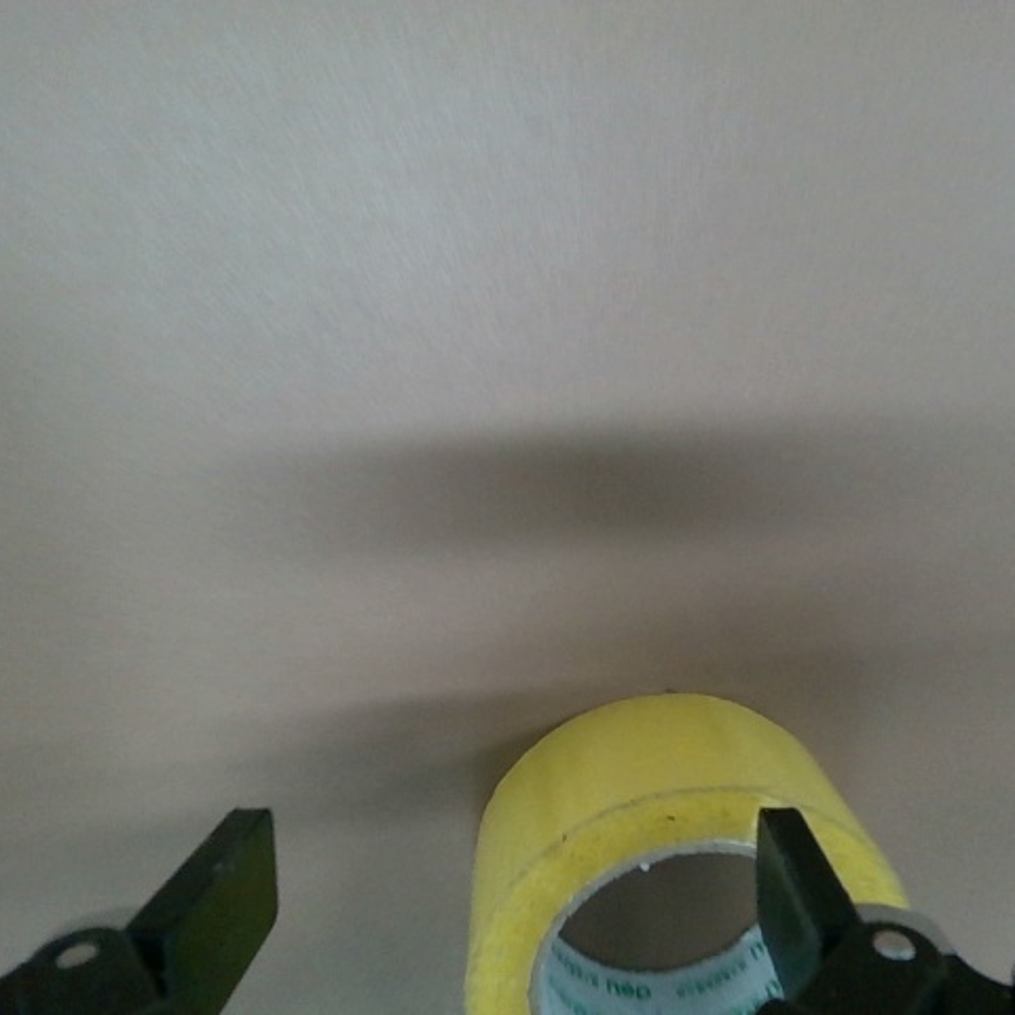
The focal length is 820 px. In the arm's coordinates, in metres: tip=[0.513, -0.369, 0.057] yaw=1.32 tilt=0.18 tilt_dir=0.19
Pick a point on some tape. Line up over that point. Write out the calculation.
Tape: pixel (643, 781)
Spot straight below the gripper: (513, 693)
Offset right in the picture ~ 0.028 m
Offset up in the picture ~ -0.005 m
Picture right, in the arm's axes = (cos(yaw), sin(yaw)) = (cos(1.32), sin(1.32)) = (0.248, 0.969)
Picture up, in the arm's axes = (-sin(yaw), cos(yaw)) = (-0.969, 0.248)
Move = offset right * picture right + offset up * picture up = 0.028 * (0.248, 0.969) + (-0.005) * (-0.969, 0.248) = (0.012, 0.026) m
Goal = tip + move = (0.513, -0.369) + (0.012, 0.026) = (0.525, -0.343) m
Length of the move = sqrt(0.012**2 + 0.026**2) = 0.029 m
Lined up before the move (within 0.02 m)? 0.029 >= 0.02, so no
